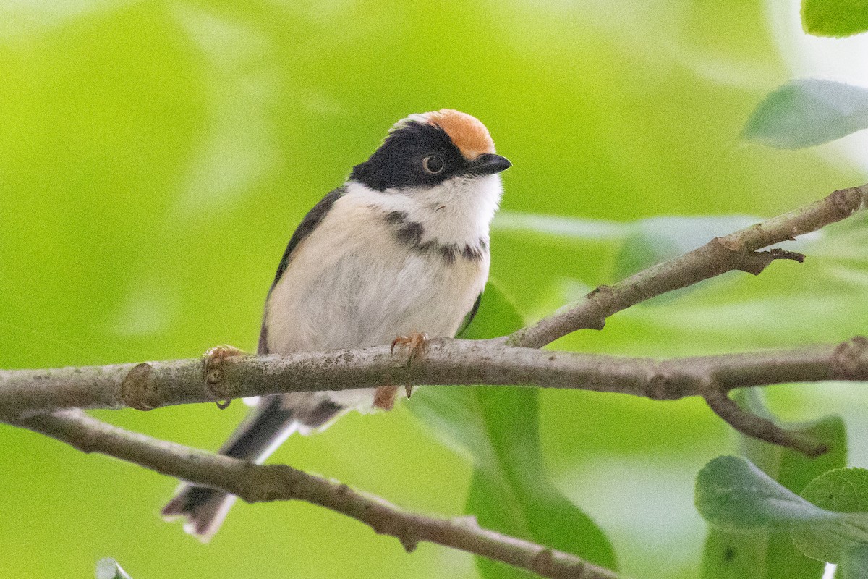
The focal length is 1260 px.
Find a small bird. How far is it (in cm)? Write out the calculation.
Location: (370, 279)
Opposite edges: (190, 532), (482, 126)
Apparent size = √((482 − 190)² + (532 − 126)²) = 500 px
Physical size ≈ 9.2 cm
Depth = focal length × physical size / apparent size = 1260 × 9.2 / 500 = 23.2 cm
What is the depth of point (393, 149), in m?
0.244
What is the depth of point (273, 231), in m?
0.233
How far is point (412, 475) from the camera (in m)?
0.230
